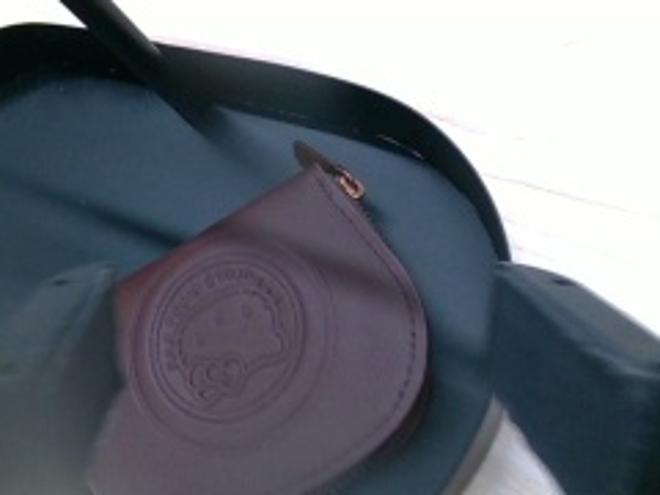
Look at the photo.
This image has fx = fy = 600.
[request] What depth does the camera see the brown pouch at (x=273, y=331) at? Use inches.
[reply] 6.4 in
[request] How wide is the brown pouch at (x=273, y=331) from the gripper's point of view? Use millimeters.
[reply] 105 mm
